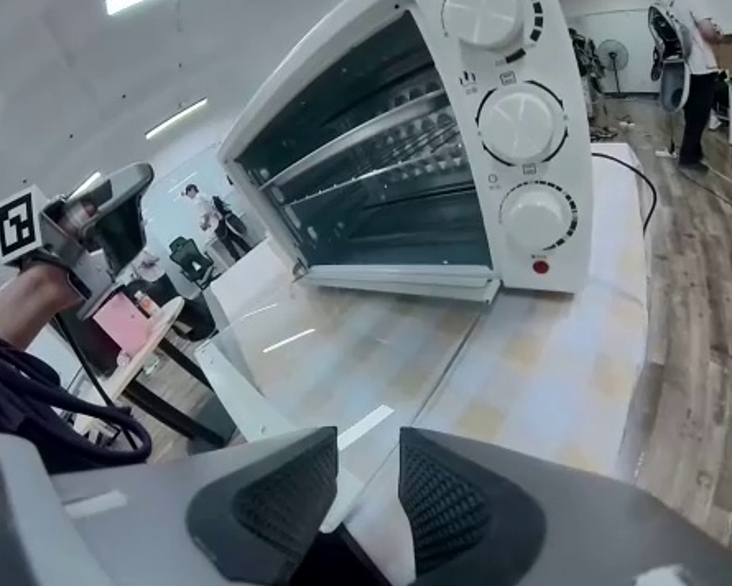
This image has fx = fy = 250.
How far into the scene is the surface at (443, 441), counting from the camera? The camera sees the surface at (443, 441) at a depth of 8.0cm.
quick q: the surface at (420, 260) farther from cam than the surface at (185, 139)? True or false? False
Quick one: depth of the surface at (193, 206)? The surface at (193, 206) sits 447.5cm from the camera.
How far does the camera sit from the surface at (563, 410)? The depth at the surface at (563, 410) is 12.9cm.
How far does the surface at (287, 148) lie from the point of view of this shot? Along the camera's viewing axis, the surface at (287, 148) is 38.1cm out.
